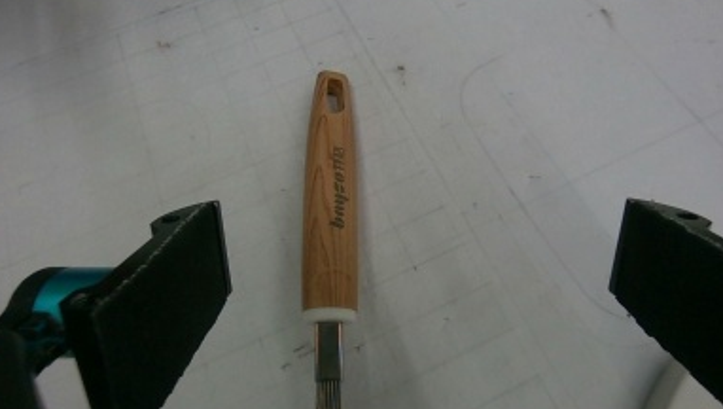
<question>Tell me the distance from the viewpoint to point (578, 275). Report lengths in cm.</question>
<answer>17 cm</answer>
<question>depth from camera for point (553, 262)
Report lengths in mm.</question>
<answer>174 mm</answer>
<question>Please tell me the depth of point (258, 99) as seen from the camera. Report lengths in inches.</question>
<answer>9 in</answer>
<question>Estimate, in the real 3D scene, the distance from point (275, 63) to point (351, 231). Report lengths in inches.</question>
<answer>5 in</answer>
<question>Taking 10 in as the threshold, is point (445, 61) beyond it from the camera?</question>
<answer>No</answer>
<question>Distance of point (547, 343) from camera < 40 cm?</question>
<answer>Yes</answer>
